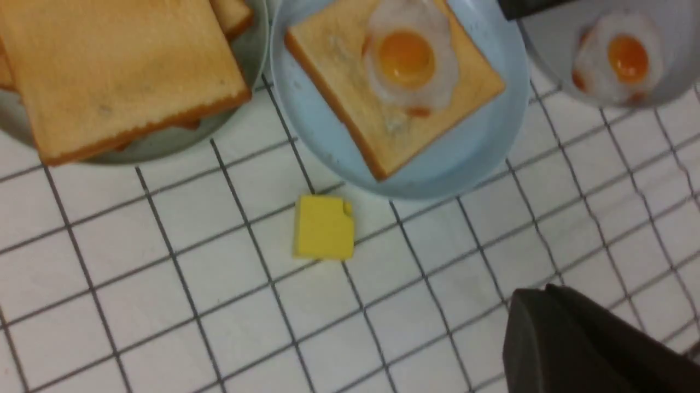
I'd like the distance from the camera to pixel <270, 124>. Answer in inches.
About 13.4 inches
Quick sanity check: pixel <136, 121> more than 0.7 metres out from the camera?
No
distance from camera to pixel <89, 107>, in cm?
About 27.8 centimetres
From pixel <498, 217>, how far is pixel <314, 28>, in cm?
About 19.1 centimetres
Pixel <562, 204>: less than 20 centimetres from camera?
No
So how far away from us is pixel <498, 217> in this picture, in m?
About 0.372 metres
